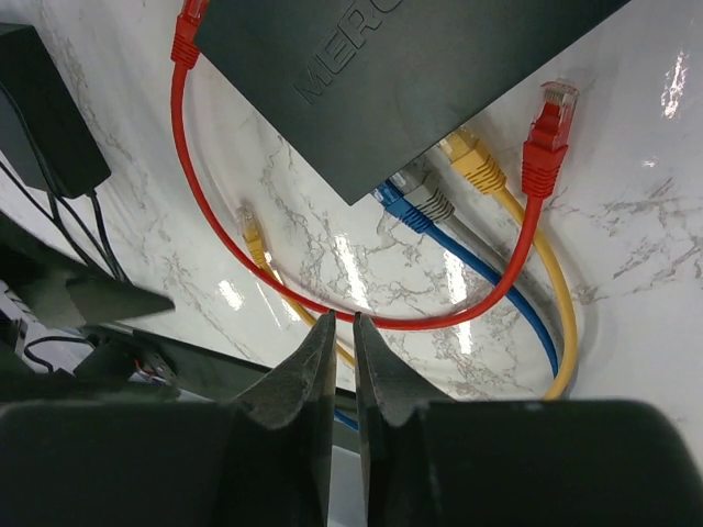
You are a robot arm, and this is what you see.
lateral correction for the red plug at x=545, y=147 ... right
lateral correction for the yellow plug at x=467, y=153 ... right
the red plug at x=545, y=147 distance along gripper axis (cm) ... 5.2
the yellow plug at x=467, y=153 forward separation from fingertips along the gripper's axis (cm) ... 6.4
